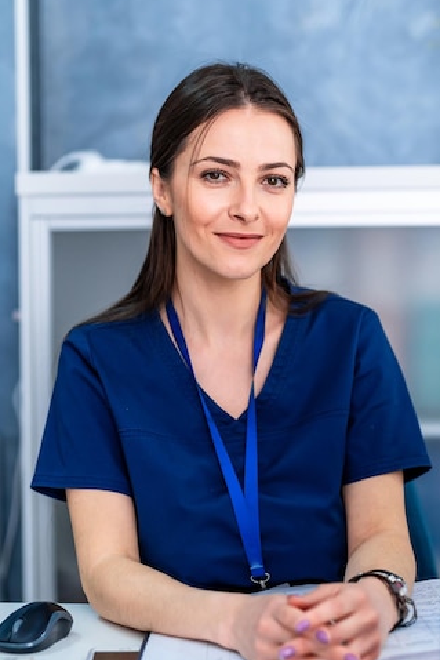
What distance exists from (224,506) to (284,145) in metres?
0.54

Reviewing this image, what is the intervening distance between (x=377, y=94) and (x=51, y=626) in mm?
1541

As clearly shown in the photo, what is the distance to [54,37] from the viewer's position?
7.42 ft

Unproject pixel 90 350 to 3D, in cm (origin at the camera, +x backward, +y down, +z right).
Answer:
(-148, 3, -20)

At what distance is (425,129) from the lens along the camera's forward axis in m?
2.26

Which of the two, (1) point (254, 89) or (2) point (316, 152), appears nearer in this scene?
(1) point (254, 89)

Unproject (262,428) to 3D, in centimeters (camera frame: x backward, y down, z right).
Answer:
(-144, 15, 6)

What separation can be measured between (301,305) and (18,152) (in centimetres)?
86

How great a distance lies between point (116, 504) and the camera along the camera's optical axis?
138cm

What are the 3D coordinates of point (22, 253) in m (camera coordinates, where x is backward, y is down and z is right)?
(-1.93, -0.15, -0.39)

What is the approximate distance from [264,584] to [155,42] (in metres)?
1.36

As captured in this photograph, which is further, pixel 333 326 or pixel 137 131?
pixel 137 131

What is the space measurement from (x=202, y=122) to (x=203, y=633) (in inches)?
29.4

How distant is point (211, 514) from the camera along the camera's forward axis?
4.51ft

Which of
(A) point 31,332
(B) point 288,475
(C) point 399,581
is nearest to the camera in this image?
(C) point 399,581

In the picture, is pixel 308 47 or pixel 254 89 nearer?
pixel 254 89

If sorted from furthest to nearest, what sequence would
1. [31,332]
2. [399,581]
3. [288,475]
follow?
[31,332] → [288,475] → [399,581]

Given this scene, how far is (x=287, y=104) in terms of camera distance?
4.99ft

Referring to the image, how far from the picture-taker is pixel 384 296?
211cm

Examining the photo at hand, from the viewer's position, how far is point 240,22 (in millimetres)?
2245

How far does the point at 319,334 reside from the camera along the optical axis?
1517 mm

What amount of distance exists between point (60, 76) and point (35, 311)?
2.08ft

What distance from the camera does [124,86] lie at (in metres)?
2.26
